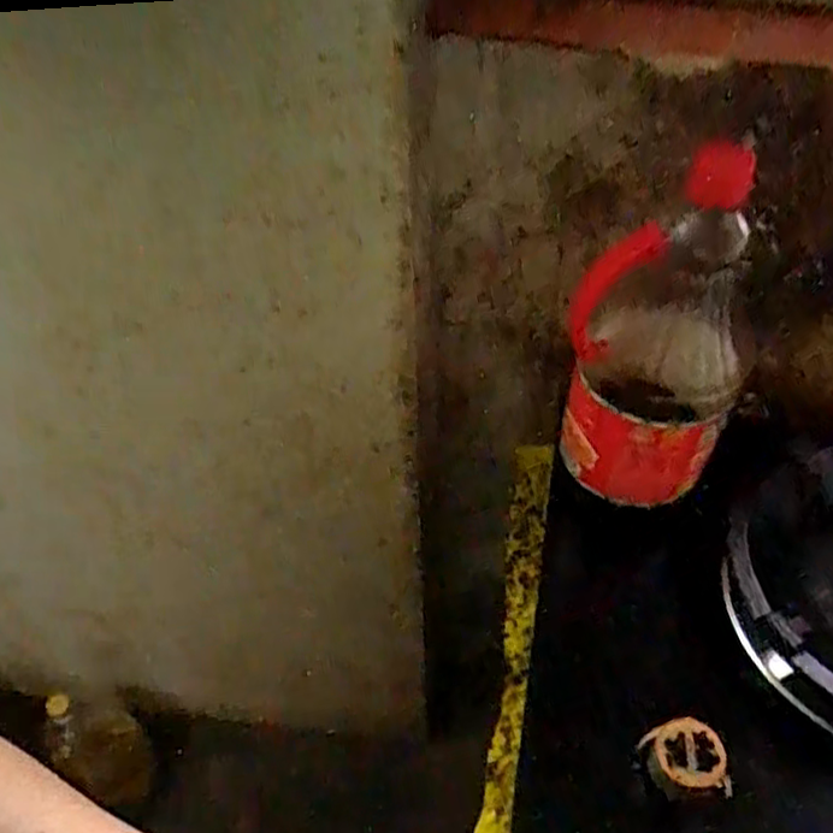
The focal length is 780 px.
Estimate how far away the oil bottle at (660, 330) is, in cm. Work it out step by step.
Edges: (694, 154), (669, 504)
True size: about 23.1 cm
Apparent size = sqrt((694 - 669)^2 + (504 - 154)^2) = 351 px
Depth = focal length * true size / apparent size = 780 * 23.1 / 351 = 51.3 cm
